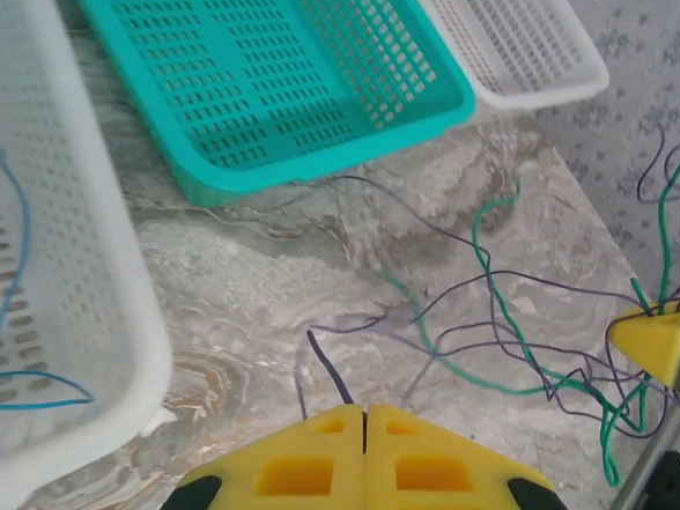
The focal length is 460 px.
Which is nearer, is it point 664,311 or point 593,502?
point 664,311

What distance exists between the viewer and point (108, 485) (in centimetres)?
25.7

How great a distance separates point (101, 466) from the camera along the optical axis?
25.9cm

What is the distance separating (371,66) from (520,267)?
259mm

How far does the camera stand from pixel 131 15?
375 mm

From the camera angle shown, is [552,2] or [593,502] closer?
[593,502]

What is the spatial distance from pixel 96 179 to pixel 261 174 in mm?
82

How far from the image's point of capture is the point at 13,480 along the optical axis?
0.525ft

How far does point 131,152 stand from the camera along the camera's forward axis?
1.104ft

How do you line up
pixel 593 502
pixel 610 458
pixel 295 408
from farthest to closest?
pixel 610 458 > pixel 593 502 > pixel 295 408

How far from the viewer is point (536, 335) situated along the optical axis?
0.457 m

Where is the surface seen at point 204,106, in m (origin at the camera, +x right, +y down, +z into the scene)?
(-0.111, -0.121, 0.374)

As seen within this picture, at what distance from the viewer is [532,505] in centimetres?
5.5

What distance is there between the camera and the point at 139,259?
0.678 ft

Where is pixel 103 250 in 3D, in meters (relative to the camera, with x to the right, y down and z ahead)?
(-0.107, -0.002, 0.209)

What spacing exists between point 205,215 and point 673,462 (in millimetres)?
544

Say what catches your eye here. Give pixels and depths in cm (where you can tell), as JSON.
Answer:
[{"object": "tangled cables", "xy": [508, 330]}, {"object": "teal basket", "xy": [329, 153], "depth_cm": 28.2}, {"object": "counter", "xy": [242, 289], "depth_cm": 33.6}]

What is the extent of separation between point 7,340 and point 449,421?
1.029 ft
